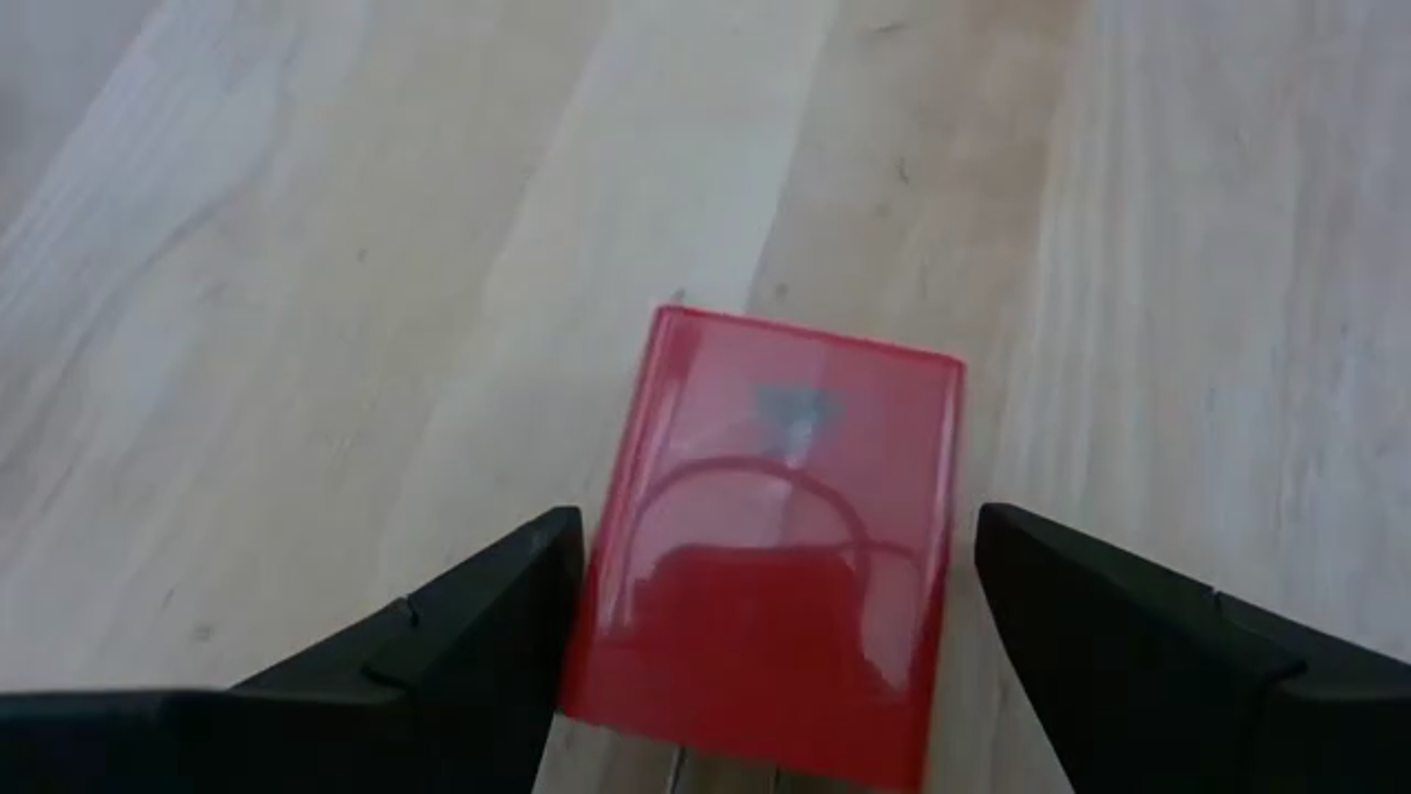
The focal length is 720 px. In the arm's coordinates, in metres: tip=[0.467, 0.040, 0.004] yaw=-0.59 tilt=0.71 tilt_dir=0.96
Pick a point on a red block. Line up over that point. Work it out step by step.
Red block: at (770, 530)
Spot straight below the gripper: (777, 529)
Error right in the image ≈ -0.004 m
Error up in the image ≈ -0.005 m
Image right, in the arm's axes = (cos(yaw), sin(yaw)) = (cos(-0.59), sin(-0.59)) = (0.831, -0.556)
Image up, in the arm's axes = (-sin(yaw), cos(yaw)) = (0.556, 0.831)
Move = error right × image right + error up × image up = -0.004 × (0.831, -0.556) + (-0.005) × (0.556, 0.831) = (-0.006, -0.002) m
Target = tip + move = (0.467, 0.040) + (-0.006, -0.002) = (0.461, 0.038) m
Length of the move = √((-0.006)² + (-0.002)²) = 0.006 m
Lined up already (within 0.02 m)? 0.006 < 0.02, so yes
